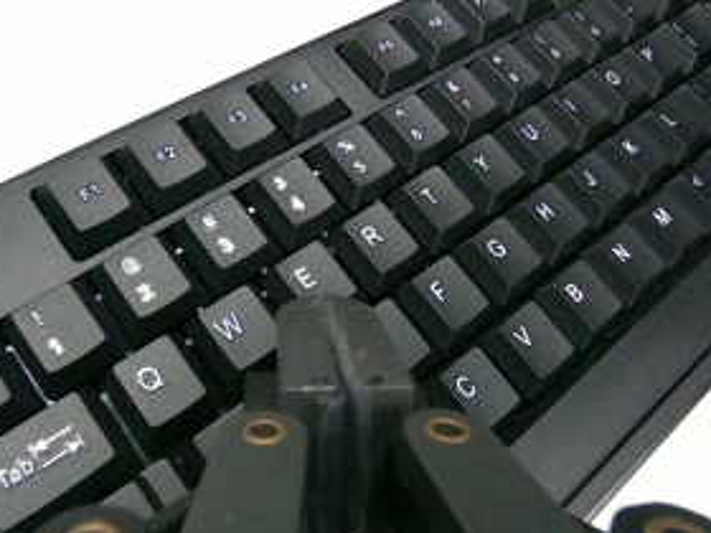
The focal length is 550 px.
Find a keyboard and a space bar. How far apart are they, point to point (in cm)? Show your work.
Keyboard: pixel (435, 227), depth: about 12.5 cm
Space bar: pixel (585, 425), depth: about 11.6 cm
Difference in the image plane: about 5.2 cm
Depth difference = 12.5 - 11.6 = 0.9 cm
Straight-line distance = sqrt(difference in the image plane^2 + depth difference^2) = sqrt(5.2^2 + 0.9^2) = 5.3 cm
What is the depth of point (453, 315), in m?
0.117
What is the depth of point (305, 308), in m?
0.093
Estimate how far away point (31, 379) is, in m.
0.102
